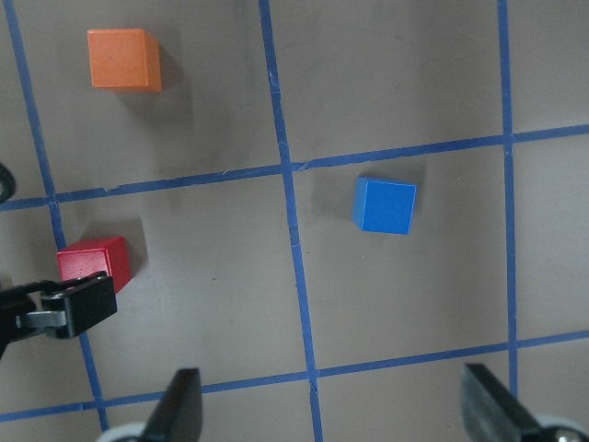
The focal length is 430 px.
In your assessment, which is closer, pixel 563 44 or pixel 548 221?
pixel 563 44

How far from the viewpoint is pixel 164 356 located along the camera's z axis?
18.98 inches

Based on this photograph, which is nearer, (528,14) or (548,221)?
(528,14)

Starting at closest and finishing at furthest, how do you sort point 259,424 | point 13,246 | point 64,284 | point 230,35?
point 64,284, point 230,35, point 13,246, point 259,424

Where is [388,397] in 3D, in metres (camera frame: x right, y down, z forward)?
(0.109, 0.208, 0.505)

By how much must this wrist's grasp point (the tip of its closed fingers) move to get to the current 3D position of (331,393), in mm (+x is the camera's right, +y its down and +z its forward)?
(30, 144, 341)

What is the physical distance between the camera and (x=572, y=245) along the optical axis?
0.481 metres

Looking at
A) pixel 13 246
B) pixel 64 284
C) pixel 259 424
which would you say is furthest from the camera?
pixel 259 424

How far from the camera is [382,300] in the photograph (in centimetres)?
48.2

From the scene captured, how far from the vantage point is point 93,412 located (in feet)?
1.609

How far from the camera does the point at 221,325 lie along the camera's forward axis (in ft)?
1.570

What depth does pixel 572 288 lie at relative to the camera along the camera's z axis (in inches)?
19.32

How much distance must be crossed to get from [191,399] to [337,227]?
0.342 m

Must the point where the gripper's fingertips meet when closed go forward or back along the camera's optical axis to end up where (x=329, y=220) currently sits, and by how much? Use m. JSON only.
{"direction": "forward", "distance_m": 0.302}

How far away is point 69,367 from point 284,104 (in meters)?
0.376

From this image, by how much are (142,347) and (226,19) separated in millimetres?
359

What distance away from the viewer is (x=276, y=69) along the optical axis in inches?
16.92

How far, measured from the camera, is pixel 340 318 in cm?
48.4

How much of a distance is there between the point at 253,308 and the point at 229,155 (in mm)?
171

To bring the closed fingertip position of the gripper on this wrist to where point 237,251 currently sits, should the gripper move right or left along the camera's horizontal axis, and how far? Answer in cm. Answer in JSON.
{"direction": "left", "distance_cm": 7.5}

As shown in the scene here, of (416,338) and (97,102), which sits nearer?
(97,102)

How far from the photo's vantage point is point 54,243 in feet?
1.484

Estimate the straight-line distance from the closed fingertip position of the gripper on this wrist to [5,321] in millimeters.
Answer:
205

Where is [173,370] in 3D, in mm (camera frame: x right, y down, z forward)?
(-139, 170, 486)

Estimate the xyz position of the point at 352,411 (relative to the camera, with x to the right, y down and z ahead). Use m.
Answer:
(0.067, 0.225, 0.506)

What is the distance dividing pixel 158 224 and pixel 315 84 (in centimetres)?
21.8

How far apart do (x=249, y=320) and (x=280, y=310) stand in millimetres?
36
